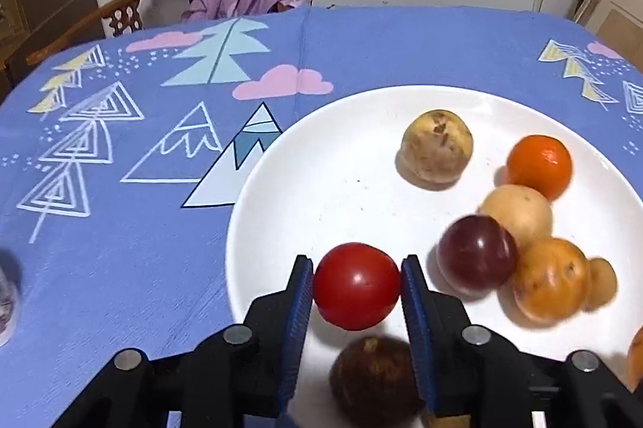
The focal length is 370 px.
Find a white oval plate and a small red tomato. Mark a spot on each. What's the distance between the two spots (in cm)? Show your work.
White oval plate: pixel (329, 186), depth ≈ 22.1 cm
Small red tomato: pixel (355, 279), depth ≈ 11.1 cm
Offset in the image plane ≈ 3.1 cm
Depth offset = 22.1 − 11.1 = 11.0 cm
Straight-line distance = √(offset in the image plane² + depth offset²) = √(3.1² + 11.0²) = 11.4 cm
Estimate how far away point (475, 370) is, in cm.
6.9
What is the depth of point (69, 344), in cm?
14.2
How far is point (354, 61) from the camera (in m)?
0.339
